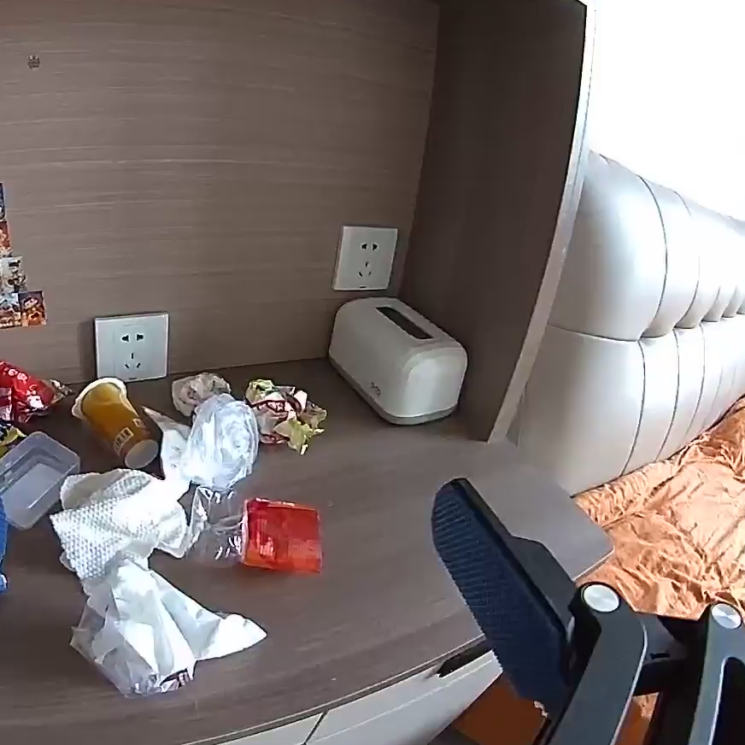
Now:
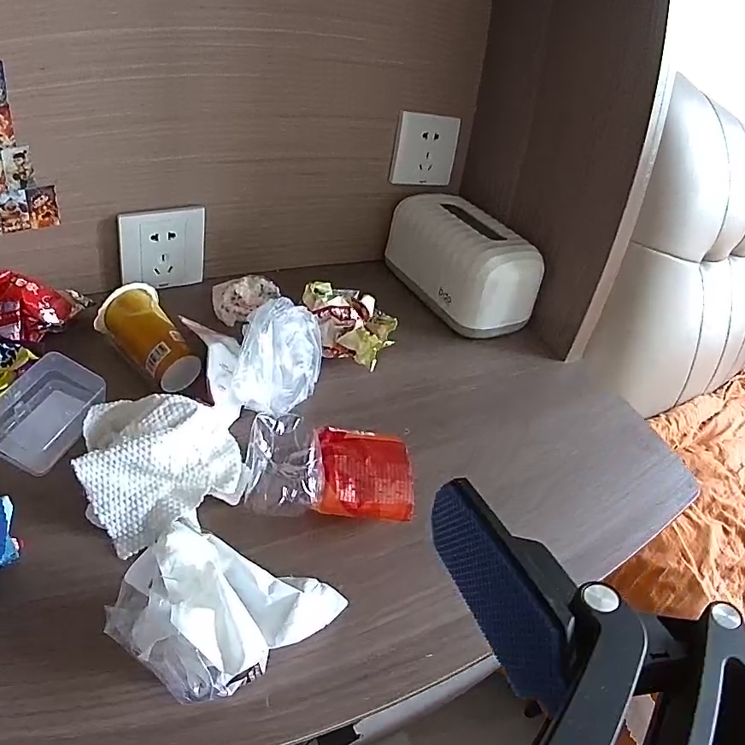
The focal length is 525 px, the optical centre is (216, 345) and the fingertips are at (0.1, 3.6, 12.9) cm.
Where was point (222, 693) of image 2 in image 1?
[157, 690]
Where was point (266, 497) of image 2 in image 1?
[204, 552]
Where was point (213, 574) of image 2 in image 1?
[152, 600]
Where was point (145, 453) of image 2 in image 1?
[108, 513]
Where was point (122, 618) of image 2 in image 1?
[84, 635]
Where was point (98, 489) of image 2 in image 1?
[70, 539]
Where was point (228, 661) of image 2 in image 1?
[162, 665]
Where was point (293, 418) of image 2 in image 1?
[229, 491]
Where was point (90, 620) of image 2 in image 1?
[60, 638]
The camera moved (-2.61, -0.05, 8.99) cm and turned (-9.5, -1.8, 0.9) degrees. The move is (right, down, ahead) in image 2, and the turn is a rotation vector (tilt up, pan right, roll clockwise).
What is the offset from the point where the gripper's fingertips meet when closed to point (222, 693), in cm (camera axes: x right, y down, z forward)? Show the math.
Match in image 1: (157, 690)
Lens distortion: too large to triangulate
Depth by eye ~ 20.1 cm
Right of the camera ~ 0.3 cm
Down from the camera ~ 15.8 cm
Offset = (right, down, depth) - fingertips = (0.3, 15.8, 20.1) - (0.1, 3.6, 12.9) = (0.2, 12.2, 7.2) cm
If I closed now, would that point be between the fingertips? no
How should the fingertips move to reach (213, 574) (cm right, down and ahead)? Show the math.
Match in image 1: (152, 600)
Lens distortion: too large to triangulate
Depth by eye ~ 23.0 cm
Right of the camera ~ -0.1 cm
Down from the camera ~ 10.7 cm
Offset = (right, down, depth) - fingertips = (-0.1, 10.7, 23.0) - (0.1, 3.6, 12.9) = (-0.2, 7.1, 10.1) cm
If I closed now, would that point be between the fingertips? no
